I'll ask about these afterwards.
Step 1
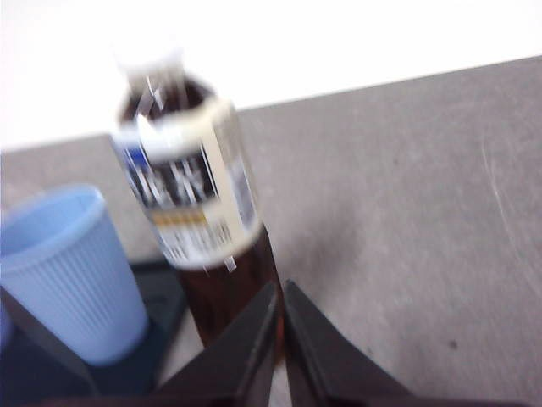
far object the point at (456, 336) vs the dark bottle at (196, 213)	point at (456, 336)
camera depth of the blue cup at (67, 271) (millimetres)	234
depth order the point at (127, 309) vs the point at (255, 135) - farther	point at (255, 135)
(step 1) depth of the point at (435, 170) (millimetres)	409
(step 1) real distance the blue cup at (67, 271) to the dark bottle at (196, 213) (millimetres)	107
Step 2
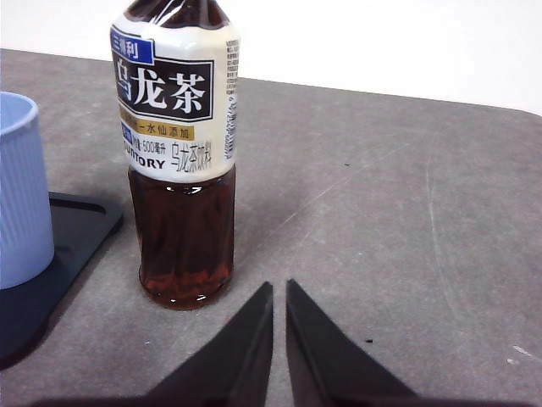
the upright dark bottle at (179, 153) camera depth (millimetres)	187
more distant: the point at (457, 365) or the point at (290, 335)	point at (457, 365)
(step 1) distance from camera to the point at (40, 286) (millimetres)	231
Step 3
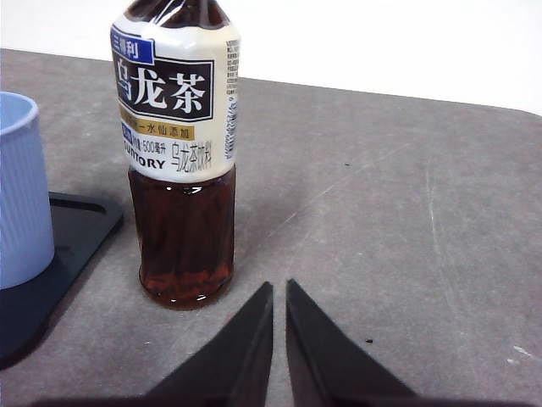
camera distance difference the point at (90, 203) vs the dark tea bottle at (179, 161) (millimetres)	136
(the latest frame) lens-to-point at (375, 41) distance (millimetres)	635
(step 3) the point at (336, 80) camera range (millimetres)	676
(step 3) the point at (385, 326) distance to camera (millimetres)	257
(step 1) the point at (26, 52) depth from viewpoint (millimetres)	687
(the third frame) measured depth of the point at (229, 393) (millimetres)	67
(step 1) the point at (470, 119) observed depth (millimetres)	493
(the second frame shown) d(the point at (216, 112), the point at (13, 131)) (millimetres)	111
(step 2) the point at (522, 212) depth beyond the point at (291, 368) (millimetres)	287
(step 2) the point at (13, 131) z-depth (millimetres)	201
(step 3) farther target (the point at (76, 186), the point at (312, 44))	point at (312, 44)
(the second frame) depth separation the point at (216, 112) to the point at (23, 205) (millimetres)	42
